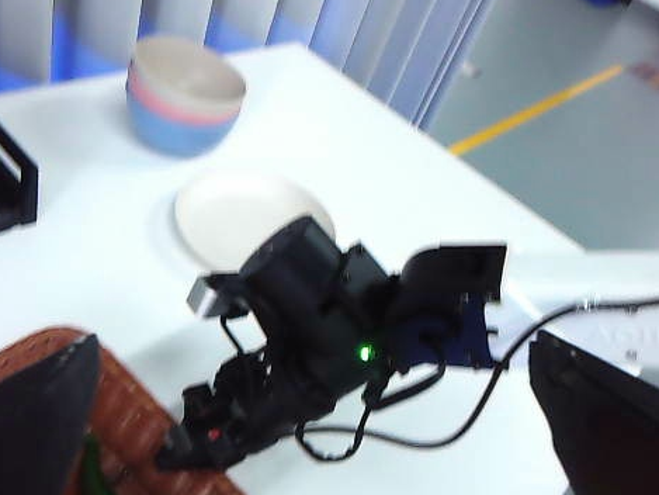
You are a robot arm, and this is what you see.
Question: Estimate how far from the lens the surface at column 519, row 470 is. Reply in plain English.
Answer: It's roughly 25.8 inches from the lens.

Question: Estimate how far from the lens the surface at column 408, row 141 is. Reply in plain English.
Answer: It's roughly 41.9 inches from the lens.

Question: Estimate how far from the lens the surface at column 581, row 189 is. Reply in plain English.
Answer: It's roughly 108.0 inches from the lens.

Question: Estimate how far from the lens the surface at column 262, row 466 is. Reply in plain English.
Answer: It's roughly 22.2 inches from the lens.

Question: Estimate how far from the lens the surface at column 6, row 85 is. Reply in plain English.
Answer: It's roughly 33.1 inches from the lens.

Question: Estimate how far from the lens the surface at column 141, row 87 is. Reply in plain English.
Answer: It's roughly 29.4 inches from the lens.

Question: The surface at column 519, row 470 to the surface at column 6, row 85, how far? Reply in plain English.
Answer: It comes to 30.8 inches.

